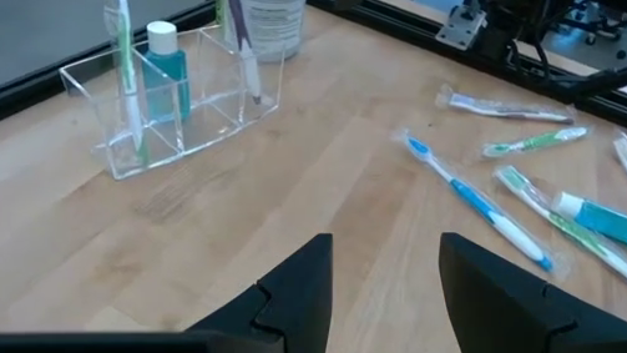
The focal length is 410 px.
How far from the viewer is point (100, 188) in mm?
337

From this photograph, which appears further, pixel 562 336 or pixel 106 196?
pixel 106 196

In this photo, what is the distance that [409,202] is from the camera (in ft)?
1.21

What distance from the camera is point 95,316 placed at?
0.26 meters

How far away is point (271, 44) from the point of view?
49.1 cm

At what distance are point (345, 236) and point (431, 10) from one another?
1.749ft

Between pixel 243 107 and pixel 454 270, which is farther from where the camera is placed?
pixel 243 107

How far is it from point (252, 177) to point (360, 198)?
0.325 feet

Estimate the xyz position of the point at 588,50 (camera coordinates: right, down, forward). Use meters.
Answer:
(2.015, -0.923, 2.774)

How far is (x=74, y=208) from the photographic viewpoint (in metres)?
0.32

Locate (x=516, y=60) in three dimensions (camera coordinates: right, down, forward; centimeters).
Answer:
(29.8, -17.0, 56.7)

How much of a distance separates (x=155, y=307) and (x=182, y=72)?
196 mm

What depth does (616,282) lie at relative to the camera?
33.0 cm

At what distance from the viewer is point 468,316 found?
83mm

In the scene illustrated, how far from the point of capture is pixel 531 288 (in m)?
0.07

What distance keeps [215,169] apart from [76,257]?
0.412 feet

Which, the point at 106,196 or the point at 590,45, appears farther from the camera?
the point at 590,45
